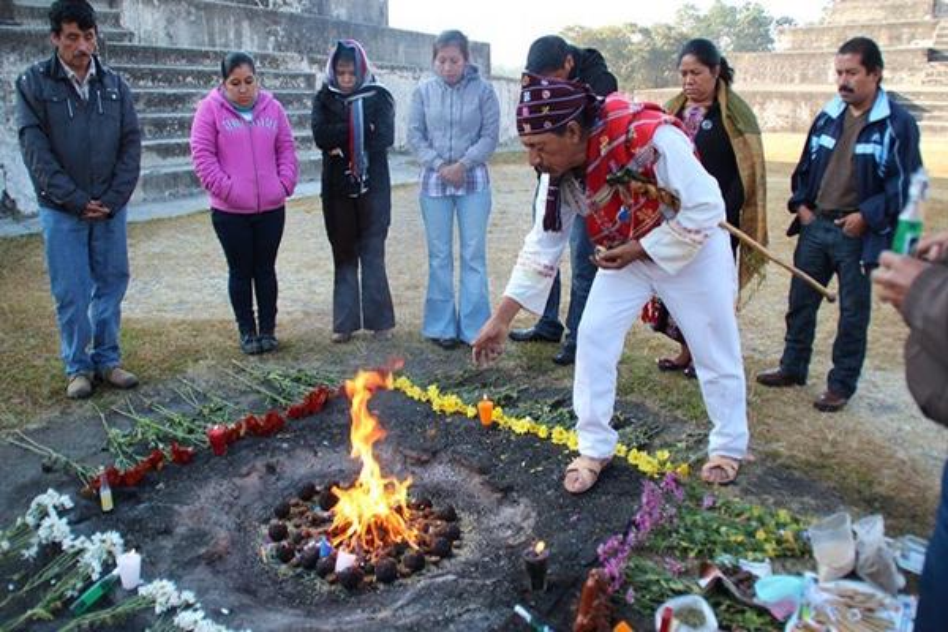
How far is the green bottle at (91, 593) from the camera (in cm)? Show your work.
Endpoints: (71, 612), (117, 574)
Real span ≈ 22.1 cm
Span in the image = √((117 − 71)² + (612 − 574)²) = 60 px
Focal length ≈ 800 px
Depth = focal length × real span ÷ span in the image = 800 × 22.1 ÷ 60 = 294.7 cm
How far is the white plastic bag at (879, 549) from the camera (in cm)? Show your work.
Endpoints: (866, 516), (894, 593)
Real span ≈ 31.5 cm
Span in the image = √((894 − 866)² + (593 − 516)²) = 82 px
Depth = focal length × real span ÷ span in the image = 800 × 31.5 ÷ 82 = 307.3 cm
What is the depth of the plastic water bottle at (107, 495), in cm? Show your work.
Endpoints: (103, 472), (108, 512)
Real span ≈ 18.1 cm
Span in the image = √((108 − 103)² + (512 − 472)²) = 40 px
Depth = focal length × real span ÷ span in the image = 800 × 18.1 ÷ 40 = 362.0 cm
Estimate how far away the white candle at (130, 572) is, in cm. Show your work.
Endpoints: (129, 550), (129, 590)
Real span ≈ 15.3 cm
Span in the image = 590 − 550 = 40 px
Depth = focal length × real span ÷ span in the image = 800 × 15.3 ÷ 40 = 306.0 cm
